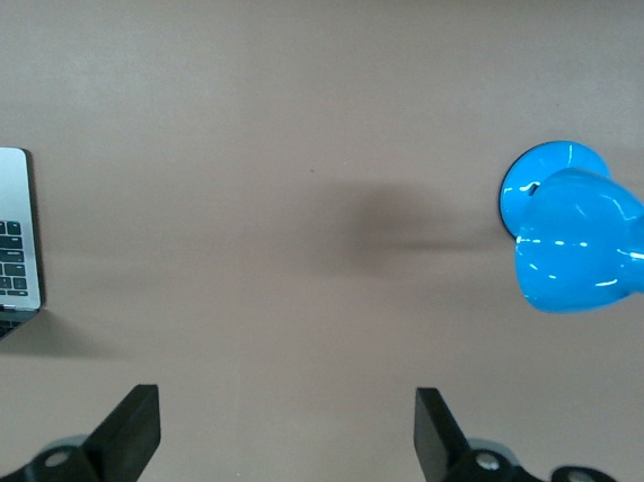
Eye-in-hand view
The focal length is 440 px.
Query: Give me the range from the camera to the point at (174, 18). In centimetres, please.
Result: 49.9 cm
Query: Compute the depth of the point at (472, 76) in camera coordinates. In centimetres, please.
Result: 52.1 cm
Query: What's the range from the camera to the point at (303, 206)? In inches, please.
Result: 21.8 in
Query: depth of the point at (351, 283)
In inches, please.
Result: 22.9 in
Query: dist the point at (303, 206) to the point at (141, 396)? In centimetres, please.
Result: 43.0 cm
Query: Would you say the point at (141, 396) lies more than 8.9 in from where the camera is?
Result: No
